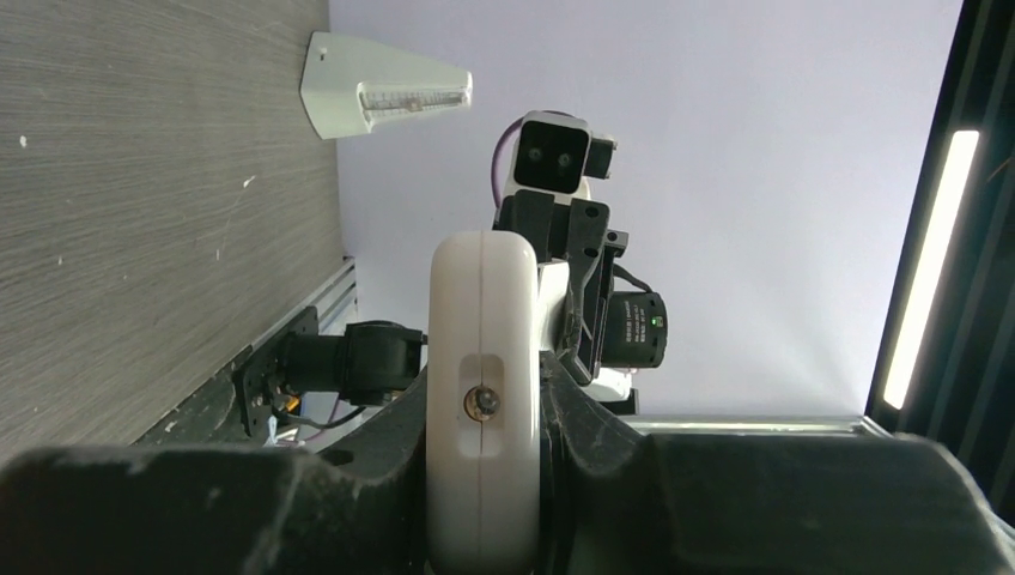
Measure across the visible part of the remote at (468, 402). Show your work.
Actual size ≈ 1.7 cm
Opposite edges: (427, 402), (539, 402)
Size in pixels = 539 - 427 = 112 px
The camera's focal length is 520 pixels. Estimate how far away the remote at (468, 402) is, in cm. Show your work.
Distance = focal length × actual size / size in pixels = 520 × 1.7 / 112 = 7.9 cm
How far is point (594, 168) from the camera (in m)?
0.319
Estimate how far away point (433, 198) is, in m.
0.816
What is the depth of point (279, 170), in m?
0.556
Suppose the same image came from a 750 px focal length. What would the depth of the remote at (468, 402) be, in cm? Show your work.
Distance = focal length × actual size / size in pixels = 750 × 1.7 / 112 = 11.4 cm
